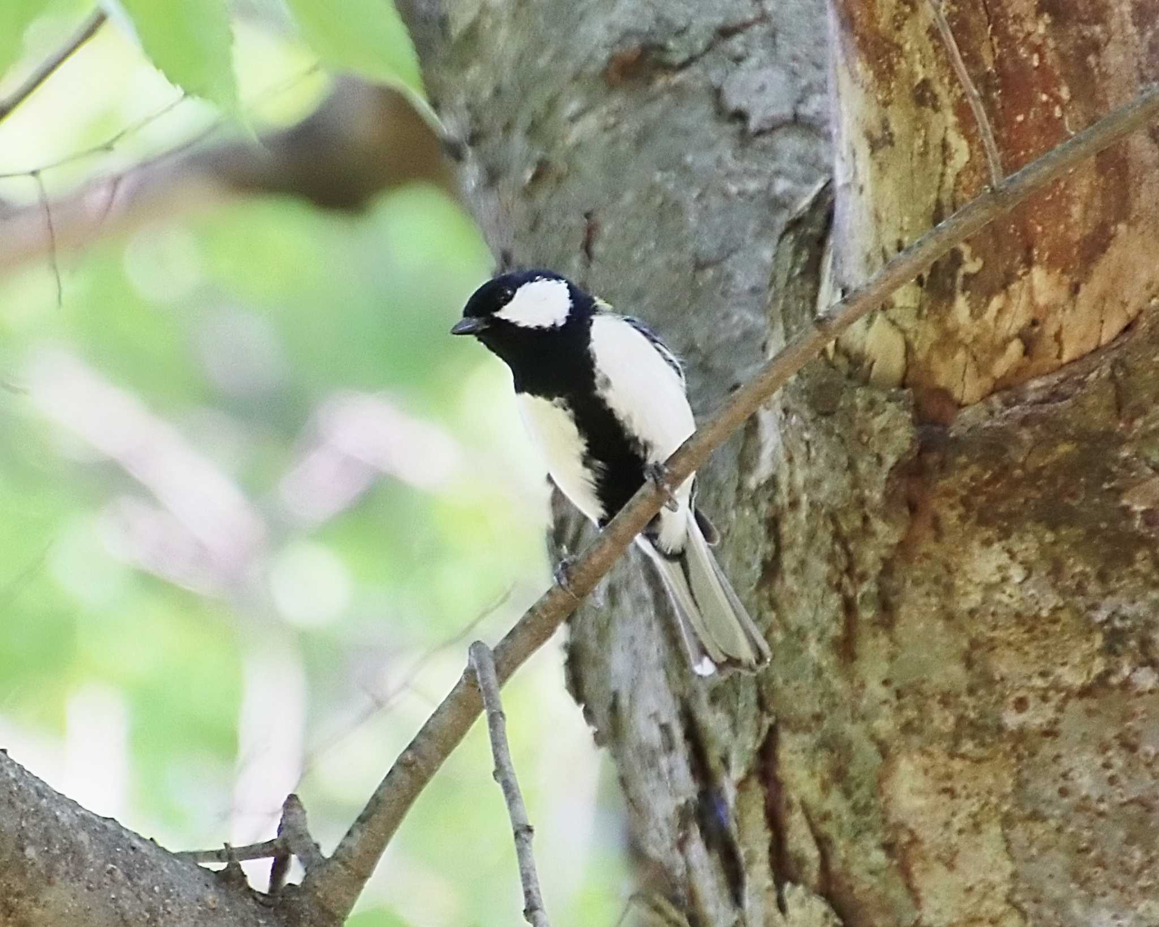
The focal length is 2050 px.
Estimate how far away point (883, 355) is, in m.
0.454
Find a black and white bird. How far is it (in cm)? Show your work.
Position in the image: (614, 437)
Endpoints: (517, 274), (750, 666)
Apparent span = sqrt((750 - 517)^2 + (666 - 274)^2) = 456 px
Actual span ≈ 13.0 cm
Depth = focal length * actual span / apparent span = 2050 * 13.0 / 456 = 58.4 cm
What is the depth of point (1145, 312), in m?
0.444
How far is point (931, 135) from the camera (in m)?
0.441
